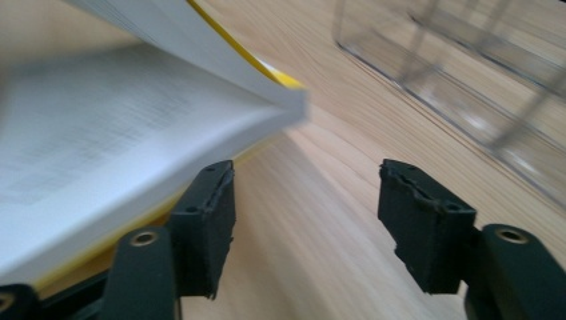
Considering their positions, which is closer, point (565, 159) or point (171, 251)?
point (171, 251)

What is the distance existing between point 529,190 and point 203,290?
195 millimetres

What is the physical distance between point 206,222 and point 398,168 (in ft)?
0.207

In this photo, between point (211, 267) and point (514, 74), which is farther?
point (514, 74)

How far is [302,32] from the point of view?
0.282 m

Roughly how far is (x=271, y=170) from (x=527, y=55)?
262mm

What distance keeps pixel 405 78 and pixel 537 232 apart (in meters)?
0.137

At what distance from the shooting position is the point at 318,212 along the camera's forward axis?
161 millimetres

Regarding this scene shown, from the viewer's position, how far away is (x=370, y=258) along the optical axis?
0.477ft

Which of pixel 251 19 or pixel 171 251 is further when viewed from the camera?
pixel 251 19

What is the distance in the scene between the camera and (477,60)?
253 millimetres

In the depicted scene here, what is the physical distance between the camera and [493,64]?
25.0cm

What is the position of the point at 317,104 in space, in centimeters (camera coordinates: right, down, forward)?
(2.6, -4.2, 21.7)

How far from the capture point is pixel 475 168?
18.1 centimetres

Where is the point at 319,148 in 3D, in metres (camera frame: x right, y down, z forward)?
(0.025, -0.008, 0.190)

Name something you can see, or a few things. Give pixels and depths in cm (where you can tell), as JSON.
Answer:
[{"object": "organizer", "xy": [481, 74], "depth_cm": 24.2}, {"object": "lifted page block", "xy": [207, 50]}]

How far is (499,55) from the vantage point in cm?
25.8

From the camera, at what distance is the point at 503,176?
0.177m
